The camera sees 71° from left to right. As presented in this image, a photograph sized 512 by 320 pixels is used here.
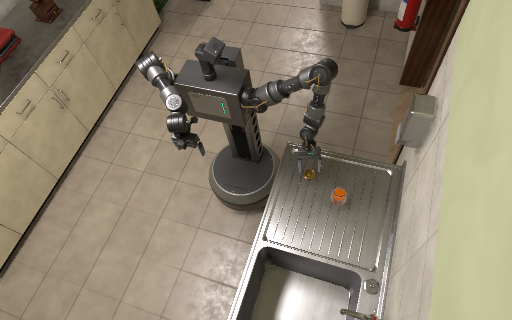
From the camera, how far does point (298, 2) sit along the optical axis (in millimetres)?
3943

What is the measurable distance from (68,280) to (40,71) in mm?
1557

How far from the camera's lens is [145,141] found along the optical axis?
3226mm

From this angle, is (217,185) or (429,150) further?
(217,185)

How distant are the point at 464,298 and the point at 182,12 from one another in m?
4.121

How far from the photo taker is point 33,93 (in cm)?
260.3

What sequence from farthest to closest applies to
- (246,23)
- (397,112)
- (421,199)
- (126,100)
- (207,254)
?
1. (246,23)
2. (126,100)
3. (397,112)
4. (207,254)
5. (421,199)

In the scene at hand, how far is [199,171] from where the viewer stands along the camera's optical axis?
9.851ft

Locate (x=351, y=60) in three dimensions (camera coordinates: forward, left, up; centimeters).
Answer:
(342.8, -91.6, 95.4)

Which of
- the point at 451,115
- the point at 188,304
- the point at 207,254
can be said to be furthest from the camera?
the point at 207,254

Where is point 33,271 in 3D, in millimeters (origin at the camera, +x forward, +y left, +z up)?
(2728, 1698, -851)

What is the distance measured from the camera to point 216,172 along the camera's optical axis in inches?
105.65

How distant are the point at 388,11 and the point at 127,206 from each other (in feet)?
10.469

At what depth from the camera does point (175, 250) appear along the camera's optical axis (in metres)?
2.681

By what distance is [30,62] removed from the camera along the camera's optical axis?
257.3 cm

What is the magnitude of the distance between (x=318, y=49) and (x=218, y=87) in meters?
2.103

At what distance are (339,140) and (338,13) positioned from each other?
1601mm

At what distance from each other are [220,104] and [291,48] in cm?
203.8

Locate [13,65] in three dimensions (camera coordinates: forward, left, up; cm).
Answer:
(257.8, 174.9, 68.2)

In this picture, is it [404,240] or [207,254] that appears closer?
[404,240]

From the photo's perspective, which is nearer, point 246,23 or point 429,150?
point 429,150

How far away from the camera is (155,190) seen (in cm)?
296.0

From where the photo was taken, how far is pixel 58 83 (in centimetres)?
279.3
